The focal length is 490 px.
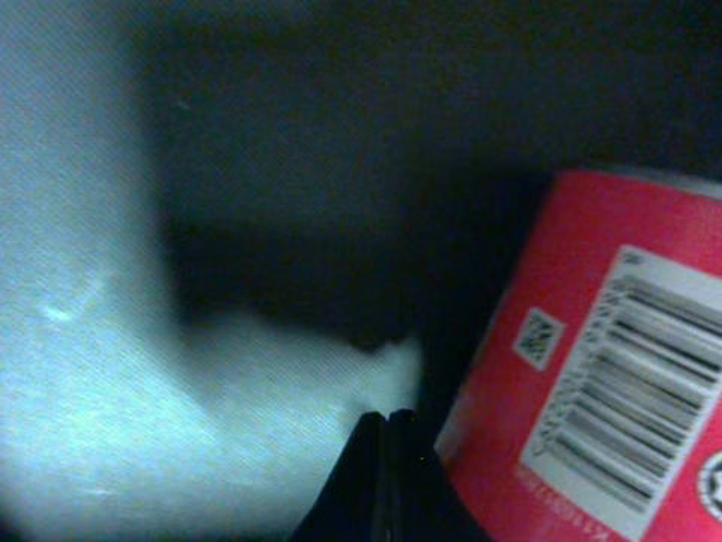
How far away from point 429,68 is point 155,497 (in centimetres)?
11.2

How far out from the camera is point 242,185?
0.317 feet

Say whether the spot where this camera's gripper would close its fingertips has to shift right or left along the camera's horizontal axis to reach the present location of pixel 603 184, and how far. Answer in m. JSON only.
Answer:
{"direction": "right", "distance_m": 0.037}

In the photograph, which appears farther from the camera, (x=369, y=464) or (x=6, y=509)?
(x=6, y=509)

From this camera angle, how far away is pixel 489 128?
10.5 centimetres

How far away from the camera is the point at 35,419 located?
0.331 ft

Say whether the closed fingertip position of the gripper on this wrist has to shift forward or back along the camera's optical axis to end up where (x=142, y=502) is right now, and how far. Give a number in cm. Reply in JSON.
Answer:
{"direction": "forward", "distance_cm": 1.7}

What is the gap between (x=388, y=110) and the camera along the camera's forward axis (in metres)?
0.10

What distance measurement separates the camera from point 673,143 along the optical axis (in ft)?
0.38

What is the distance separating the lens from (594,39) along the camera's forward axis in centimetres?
10.4

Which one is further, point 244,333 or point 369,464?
point 244,333

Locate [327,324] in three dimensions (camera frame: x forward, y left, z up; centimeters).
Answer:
(11.0, 0.7, -1.2)

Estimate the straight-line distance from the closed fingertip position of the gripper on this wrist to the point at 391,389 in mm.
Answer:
25

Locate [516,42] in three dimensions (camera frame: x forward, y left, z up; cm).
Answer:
(10.1, -3.3, 4.8)

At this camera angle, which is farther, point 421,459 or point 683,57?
point 683,57

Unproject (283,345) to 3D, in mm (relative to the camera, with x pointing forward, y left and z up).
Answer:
(109, 17, -16)

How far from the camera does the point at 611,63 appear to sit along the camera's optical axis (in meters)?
0.11

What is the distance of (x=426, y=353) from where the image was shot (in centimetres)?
11.8

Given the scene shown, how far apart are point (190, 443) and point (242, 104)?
0.242 feet

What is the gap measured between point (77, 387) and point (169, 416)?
0.02 m

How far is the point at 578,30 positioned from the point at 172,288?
0.10m

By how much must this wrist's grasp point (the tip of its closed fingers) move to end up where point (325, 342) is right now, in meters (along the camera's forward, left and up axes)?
(0.016, 0.012, 0.018)

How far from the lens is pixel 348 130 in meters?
0.10

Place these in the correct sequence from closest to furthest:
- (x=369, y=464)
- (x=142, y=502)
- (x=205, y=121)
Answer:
(x=369, y=464)
(x=205, y=121)
(x=142, y=502)

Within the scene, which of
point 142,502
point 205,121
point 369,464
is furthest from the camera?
point 142,502

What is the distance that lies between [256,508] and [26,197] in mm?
85

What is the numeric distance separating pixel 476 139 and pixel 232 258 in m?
0.06
